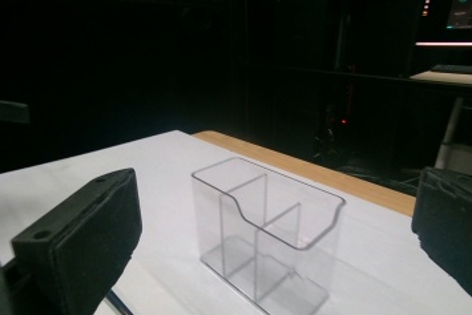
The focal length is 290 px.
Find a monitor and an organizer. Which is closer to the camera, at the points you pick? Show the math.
Monitor: pixel (467, 23), depth ≈ 128.3 cm
Organizer: pixel (239, 186), depth ≈ 25.9 cm
Depths: 25.9 < 128.3
Closer: organizer
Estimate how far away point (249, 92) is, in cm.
163.3
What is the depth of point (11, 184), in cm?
46.0
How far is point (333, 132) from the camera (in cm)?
203.2
